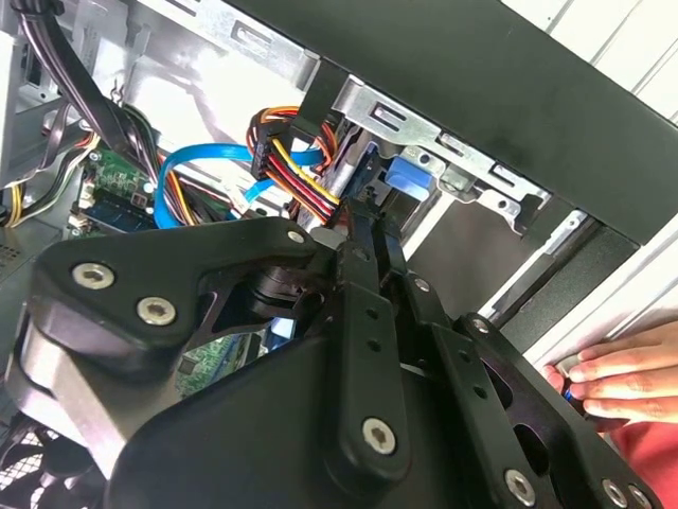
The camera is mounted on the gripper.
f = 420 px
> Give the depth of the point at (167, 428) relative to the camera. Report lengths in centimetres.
~6.0 cm
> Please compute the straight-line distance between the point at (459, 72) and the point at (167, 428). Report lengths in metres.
~0.117 m
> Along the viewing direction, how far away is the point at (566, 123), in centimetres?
~12.9 cm
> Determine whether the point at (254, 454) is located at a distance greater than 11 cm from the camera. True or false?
false
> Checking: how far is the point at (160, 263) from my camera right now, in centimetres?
~8.2 cm
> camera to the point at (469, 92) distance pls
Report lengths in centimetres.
~12.5 cm
